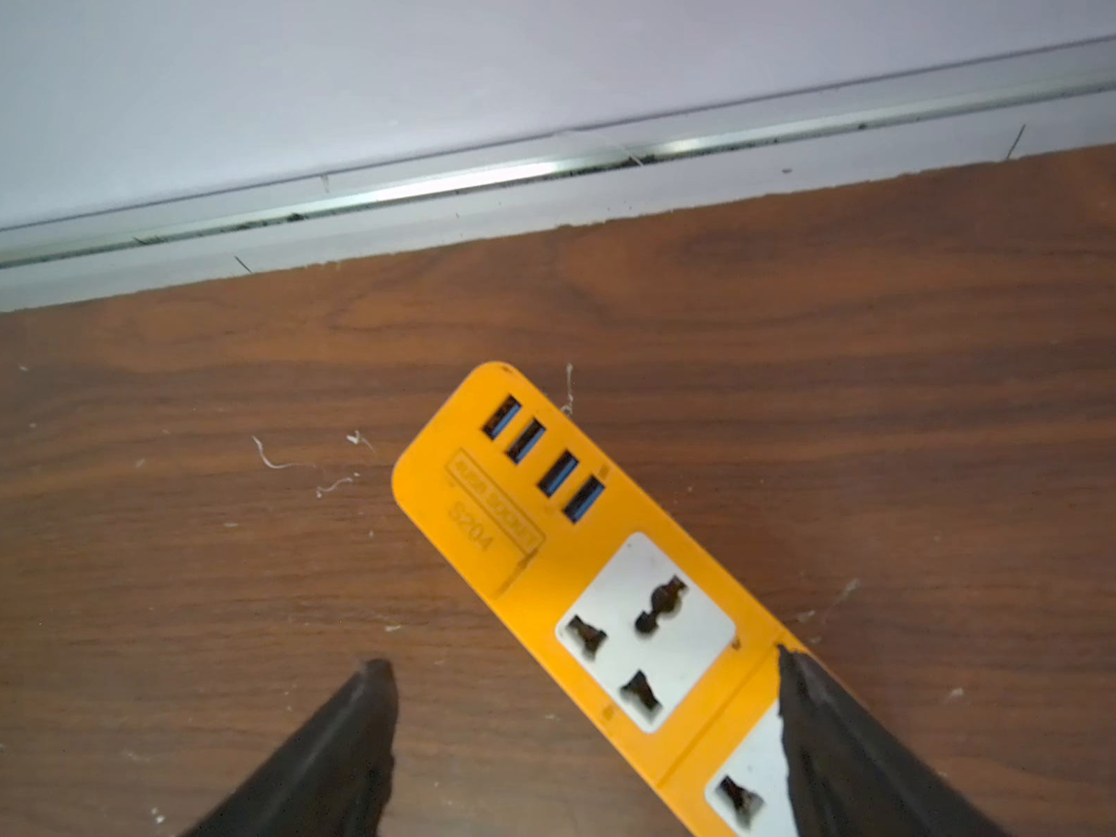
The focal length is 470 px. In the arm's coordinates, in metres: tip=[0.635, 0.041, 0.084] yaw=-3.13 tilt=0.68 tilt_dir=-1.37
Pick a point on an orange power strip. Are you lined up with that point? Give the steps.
Orange power strip: at (575, 549)
Going straight down, the gripper lands at: (587, 663)
Gap right in the picture ~ -0.003 m
Gap up in the picture ~ 0.025 m
Picture right, in the arm's axes = (cos(yaw), sin(yaw)) = (cos(-3.13), sin(-3.13)) = (-1.000, -0.012)
Picture up, in the arm's axes = (-sin(yaw), cos(yaw)) = (0.012, -1.000)
Move = gap right * picture right + gap up * picture up = -0.003 * (-1.000, -0.012) + 0.025 * (0.012, -1.000) = (0.003, -0.025) m
Goal = tip + move = (0.635, 0.041) + (0.003, -0.025) = (0.638, 0.016) m
Length of the move = sqrt(0.003**2 + (-0.025)**2) = 0.025 m
Lined up (within 0.02 m)? 0.025 >= 0.02, so no
